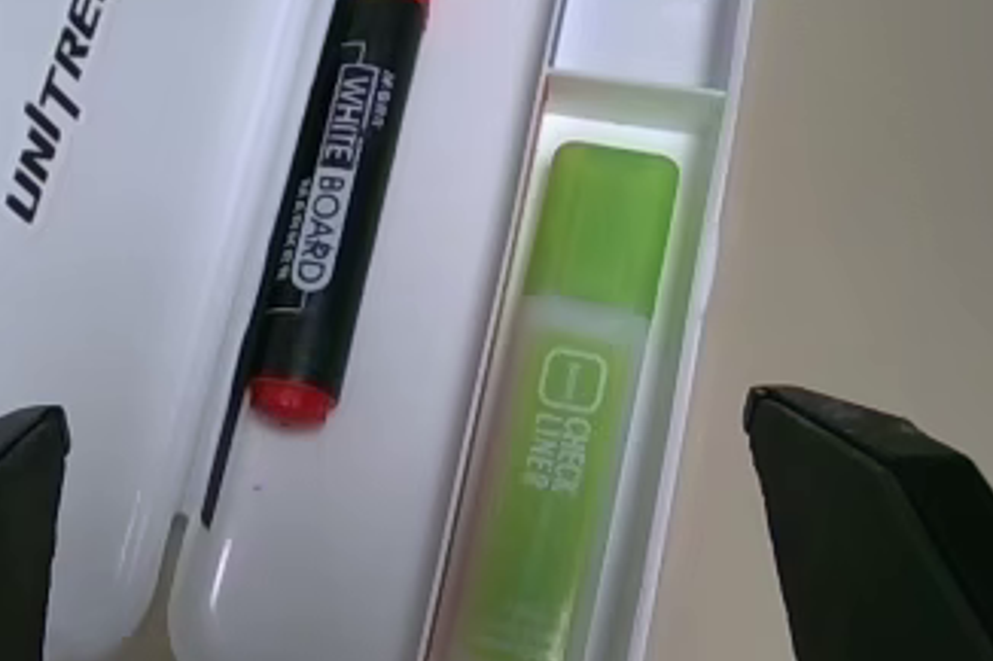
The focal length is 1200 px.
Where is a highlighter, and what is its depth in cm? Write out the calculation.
Pixel: (543, 482)
Edges: (495, 414), (627, 442)
Size in the image = sqrt((627 - 495)^2 + (442 - 414)^2) = 135 px
Physical size ≈ 2.5 cm
Distance from the camera = focal length * physical size / size in the image = 1200 * 2.5 / 135 = 22.2 cm
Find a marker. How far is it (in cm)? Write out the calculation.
Pixel: (339, 172)
Edges: (298, 138), (390, 158)
Size in the image = sqrt((390 - 298)^2 + (158 - 138)^2) = 94 px
Physical size ≈ 1.9 cm
Distance from the camera = focal length * physical size / size in the image = 1200 * 1.9 / 94 = 24.3 cm
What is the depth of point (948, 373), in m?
0.233
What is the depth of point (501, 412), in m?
0.232
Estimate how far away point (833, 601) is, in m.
0.102
